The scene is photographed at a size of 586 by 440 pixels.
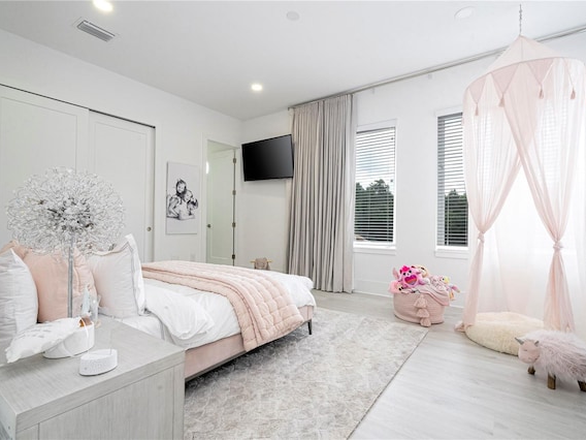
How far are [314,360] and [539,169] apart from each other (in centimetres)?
237

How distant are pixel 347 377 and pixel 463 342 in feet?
4.23

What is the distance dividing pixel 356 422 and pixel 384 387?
0.42m

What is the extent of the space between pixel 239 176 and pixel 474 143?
13.3 ft

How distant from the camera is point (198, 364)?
5.89 feet

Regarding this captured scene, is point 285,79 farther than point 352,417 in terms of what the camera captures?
Yes

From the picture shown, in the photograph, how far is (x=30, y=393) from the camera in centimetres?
84

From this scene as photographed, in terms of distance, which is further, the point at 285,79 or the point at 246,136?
the point at 246,136

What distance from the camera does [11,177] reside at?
10.5ft

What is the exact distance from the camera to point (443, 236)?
3.92 m

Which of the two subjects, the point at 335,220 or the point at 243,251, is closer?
the point at 335,220

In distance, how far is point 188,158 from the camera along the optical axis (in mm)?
4944

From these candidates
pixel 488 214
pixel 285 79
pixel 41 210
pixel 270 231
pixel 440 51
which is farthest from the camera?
pixel 270 231

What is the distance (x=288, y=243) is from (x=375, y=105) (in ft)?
8.25

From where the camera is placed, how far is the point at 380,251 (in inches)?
172

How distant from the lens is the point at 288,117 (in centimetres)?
532

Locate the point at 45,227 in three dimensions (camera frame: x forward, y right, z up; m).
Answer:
(1.13, -0.90, -0.03)

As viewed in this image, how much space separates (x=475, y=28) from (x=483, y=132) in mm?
1121

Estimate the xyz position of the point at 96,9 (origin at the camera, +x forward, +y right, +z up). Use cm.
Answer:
(286, -181, 194)

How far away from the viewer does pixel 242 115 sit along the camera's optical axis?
5608 mm

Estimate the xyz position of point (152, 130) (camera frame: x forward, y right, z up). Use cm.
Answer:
(452, -205, 130)

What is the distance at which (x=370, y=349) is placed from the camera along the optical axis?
248 centimetres

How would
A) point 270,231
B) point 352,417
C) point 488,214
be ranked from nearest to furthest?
point 352,417 → point 488,214 → point 270,231
